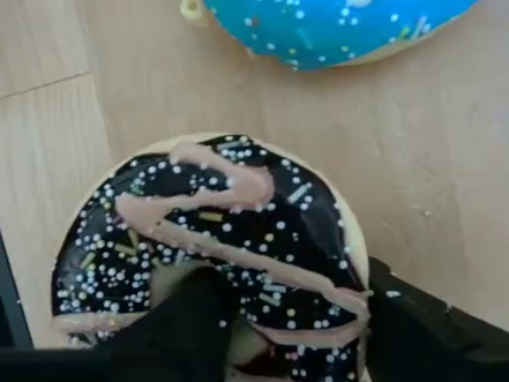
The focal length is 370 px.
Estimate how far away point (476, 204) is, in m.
0.091
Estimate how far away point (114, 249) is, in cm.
8.3
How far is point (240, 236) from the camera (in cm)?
7.7
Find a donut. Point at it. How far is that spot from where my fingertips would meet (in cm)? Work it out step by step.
Where the fingertips would meet: pixel (290, 272), depth ≈ 10.9 cm
Donut: pixel (211, 201), depth ≈ 7.7 cm
Ahead = object depth - fingertip depth = 7.7 - 10.9 = -3.2 cm
Right of the fingertips ≈ -1.9 cm
Down from the fingertips ≈ -2.0 cm
Straight-line distance = sqrt(ahead^2 + right^2 + down^2) = sqrt((-3.2)^2 + (-1.9)^2 + (-2.0)^2) = 4.2 cm
